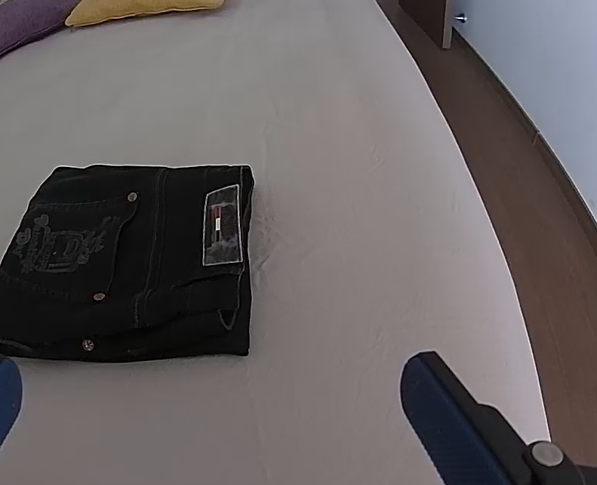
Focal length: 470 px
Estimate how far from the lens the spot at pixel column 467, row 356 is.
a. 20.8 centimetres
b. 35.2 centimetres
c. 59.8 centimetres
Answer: b
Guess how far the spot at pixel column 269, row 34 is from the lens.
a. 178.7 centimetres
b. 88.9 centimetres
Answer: b
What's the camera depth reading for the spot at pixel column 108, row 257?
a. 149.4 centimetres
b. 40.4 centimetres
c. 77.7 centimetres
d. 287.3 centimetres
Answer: b
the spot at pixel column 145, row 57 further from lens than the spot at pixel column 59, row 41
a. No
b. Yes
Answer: a
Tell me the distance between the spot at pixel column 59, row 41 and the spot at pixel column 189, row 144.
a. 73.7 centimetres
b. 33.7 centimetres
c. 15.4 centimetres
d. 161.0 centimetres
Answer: a
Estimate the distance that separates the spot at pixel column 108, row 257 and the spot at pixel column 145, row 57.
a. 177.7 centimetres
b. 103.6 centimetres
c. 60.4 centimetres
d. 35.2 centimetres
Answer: c
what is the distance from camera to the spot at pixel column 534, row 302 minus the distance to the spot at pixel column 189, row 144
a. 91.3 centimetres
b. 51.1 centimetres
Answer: b
